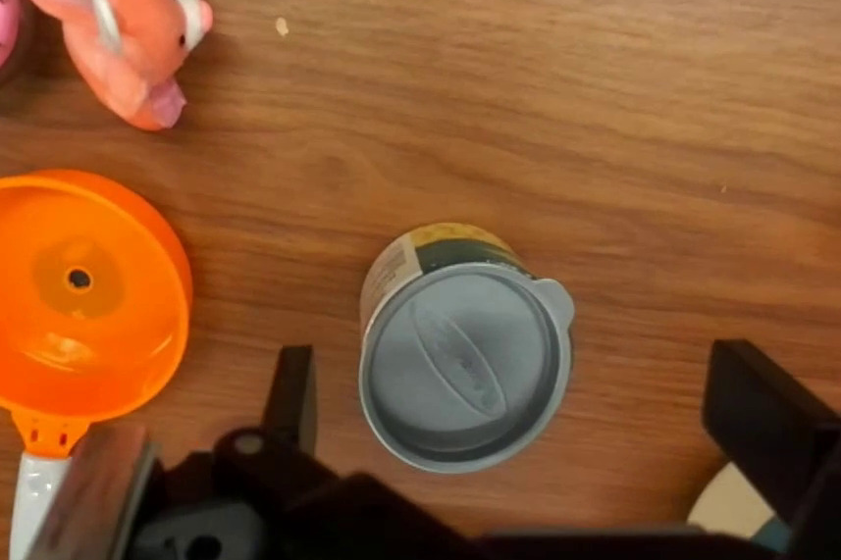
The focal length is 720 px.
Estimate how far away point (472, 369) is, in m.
0.23
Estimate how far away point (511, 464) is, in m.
0.30
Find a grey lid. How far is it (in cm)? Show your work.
Position in the image: (465, 367)
Opposite edges: (459, 472), (470, 264)
Size in pixels = √((470 - 459)² + (472 - 264)²) = 208 px
Actual size ≈ 6.7 cm
Distance from the camera = focal length × actual size / size in pixels = 720 × 6.7 / 208 = 23.2 cm
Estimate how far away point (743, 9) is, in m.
0.25
